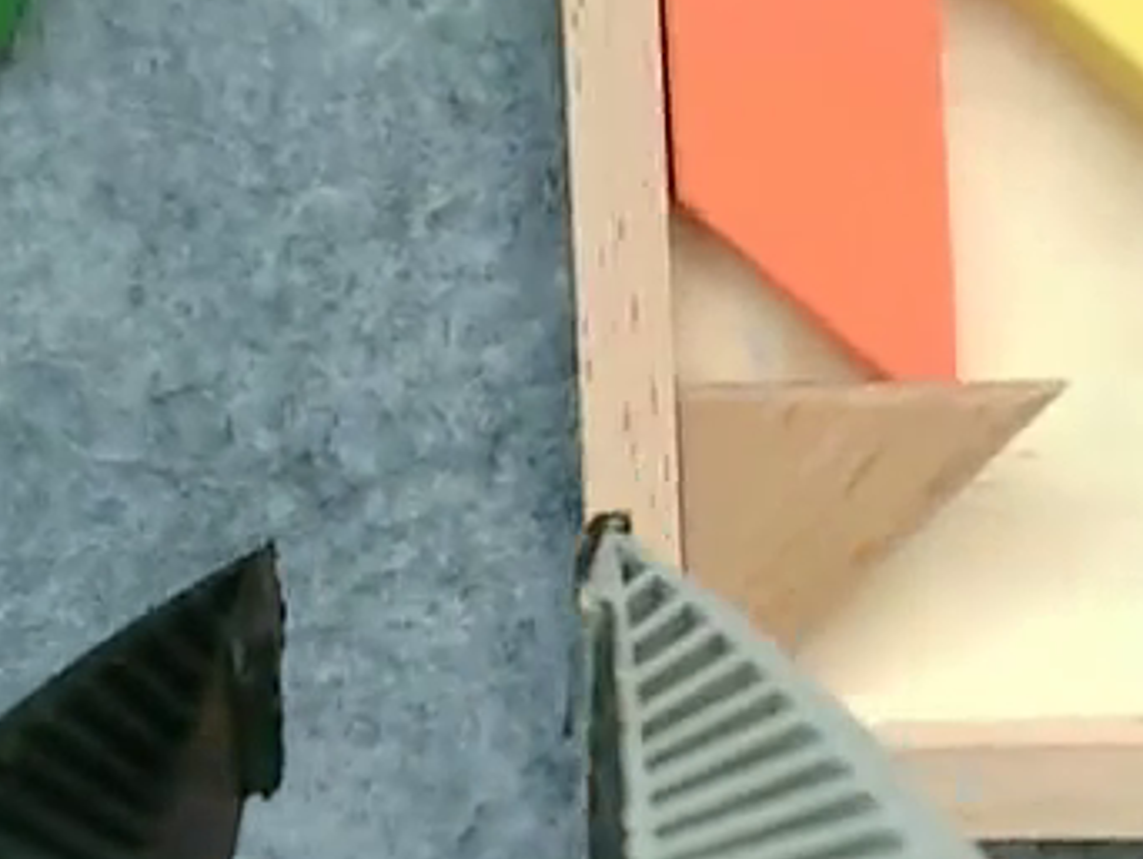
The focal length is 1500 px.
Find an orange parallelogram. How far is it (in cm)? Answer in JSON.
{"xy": [800, 41], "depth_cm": 14.5}
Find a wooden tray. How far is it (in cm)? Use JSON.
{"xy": [609, 242], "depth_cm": 14.9}
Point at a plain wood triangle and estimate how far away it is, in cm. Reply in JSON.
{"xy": [820, 476], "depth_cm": 15.1}
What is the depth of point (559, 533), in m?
0.159
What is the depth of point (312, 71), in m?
0.161
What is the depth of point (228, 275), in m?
0.163
